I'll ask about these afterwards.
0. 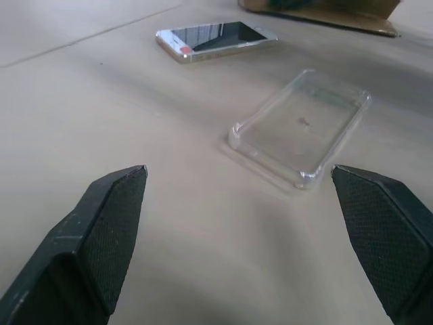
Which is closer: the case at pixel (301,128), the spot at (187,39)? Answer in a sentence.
Of the case at pixel (301,128) and the spot at (187,39), nearest the camera position is the case at pixel (301,128).

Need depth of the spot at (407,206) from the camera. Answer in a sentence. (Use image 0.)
The camera is separated from the spot at (407,206) by 0.065 meters.

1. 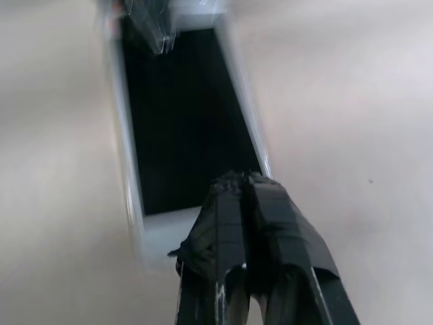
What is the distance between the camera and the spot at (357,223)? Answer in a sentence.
The scene depth at the spot at (357,223) is 0.105 meters.

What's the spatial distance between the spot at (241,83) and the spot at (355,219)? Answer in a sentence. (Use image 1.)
From the spot at (241,83) to the spot at (355,219) it is 0.074 meters.

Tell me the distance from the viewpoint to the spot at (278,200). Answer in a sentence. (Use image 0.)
The spot at (278,200) lies at roughly 0.139 meters from the camera.

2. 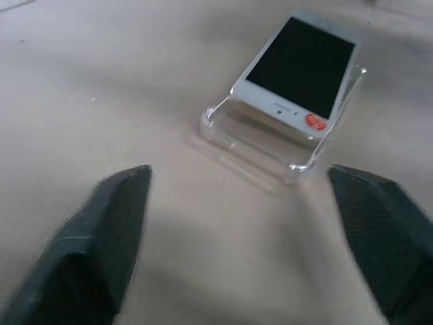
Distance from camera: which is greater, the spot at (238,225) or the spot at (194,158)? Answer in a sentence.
Comparing how far the spot at (238,225) and the spot at (194,158) are from the camera, the farther is the spot at (194,158).

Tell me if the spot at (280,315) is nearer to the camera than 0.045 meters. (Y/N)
N

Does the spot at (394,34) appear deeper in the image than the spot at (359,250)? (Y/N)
Y

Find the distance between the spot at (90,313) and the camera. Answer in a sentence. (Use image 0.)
The estimated depth of the spot at (90,313) from the camera is 0.062 meters.

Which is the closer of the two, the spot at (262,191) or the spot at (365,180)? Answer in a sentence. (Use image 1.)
Of the two, the spot at (262,191) and the spot at (365,180), the one nearest the camera is the spot at (262,191).

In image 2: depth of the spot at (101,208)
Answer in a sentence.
The distance between the lens and the spot at (101,208) is 0.065 meters.

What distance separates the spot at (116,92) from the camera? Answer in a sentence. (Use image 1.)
The distance from the camera to the spot at (116,92) comes out to 0.111 meters.

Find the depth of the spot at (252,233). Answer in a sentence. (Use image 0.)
The distance from the camera to the spot at (252,233) comes out to 0.123 meters.

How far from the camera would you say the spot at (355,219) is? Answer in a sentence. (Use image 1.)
The z-distance from the camera to the spot at (355,219) is 0.105 meters.

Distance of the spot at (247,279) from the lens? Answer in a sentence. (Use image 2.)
Measured from the camera, the spot at (247,279) is 0.091 meters away.

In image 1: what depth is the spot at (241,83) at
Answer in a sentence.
The spot at (241,83) lies at roughly 0.118 meters from the camera.

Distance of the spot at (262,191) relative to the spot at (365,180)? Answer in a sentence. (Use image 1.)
The spot at (365,180) and the spot at (262,191) sit about 0.063 meters from each other.

